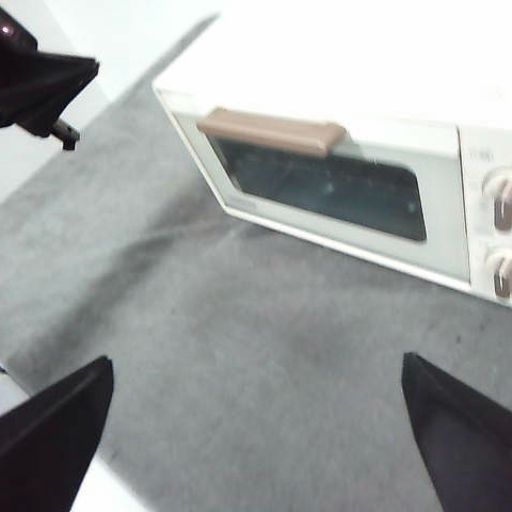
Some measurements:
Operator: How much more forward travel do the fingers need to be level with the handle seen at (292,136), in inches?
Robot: about 10.2 inches
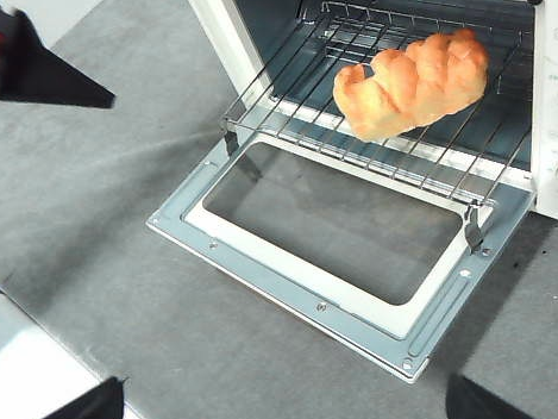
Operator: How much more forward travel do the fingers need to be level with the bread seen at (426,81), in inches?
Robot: about 11.1 inches
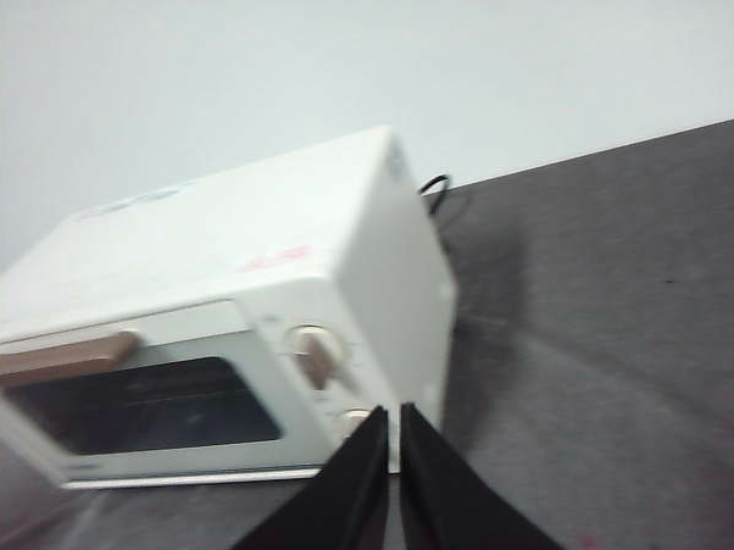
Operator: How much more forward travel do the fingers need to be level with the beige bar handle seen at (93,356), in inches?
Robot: about 7.5 inches
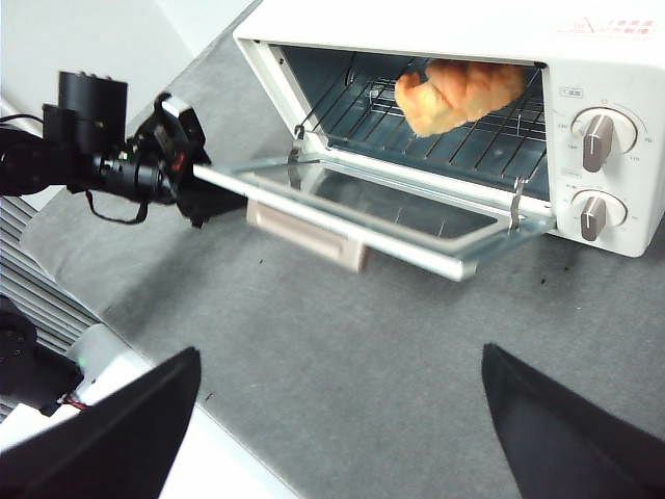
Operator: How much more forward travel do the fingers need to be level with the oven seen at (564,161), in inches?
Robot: about 8.6 inches
